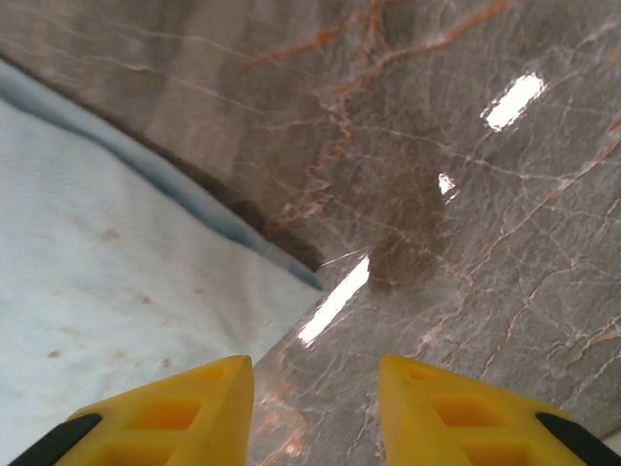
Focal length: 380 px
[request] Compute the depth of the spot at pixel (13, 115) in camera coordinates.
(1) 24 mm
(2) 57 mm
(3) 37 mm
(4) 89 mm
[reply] (4)
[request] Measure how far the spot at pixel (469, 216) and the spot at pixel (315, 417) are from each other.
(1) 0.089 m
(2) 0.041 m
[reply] (1)
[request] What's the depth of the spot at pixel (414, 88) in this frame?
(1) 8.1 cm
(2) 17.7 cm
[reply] (1)
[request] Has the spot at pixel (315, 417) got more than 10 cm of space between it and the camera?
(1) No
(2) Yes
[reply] (2)
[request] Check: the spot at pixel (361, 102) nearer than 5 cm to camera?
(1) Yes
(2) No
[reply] (2)
